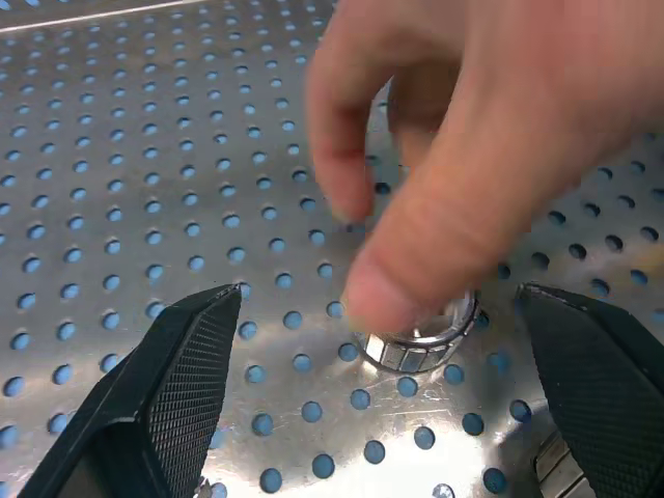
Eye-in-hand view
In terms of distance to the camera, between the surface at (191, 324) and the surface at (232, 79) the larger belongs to the surface at (232, 79).
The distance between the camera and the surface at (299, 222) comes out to 0.177 m.
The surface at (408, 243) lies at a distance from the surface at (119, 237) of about 0.142 m.
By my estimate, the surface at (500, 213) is 0.070 m from the camera.
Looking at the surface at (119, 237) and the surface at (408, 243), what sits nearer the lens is the surface at (408, 243).
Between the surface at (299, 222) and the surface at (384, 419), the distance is 0.085 m.
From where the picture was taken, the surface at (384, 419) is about 0.135 m away.
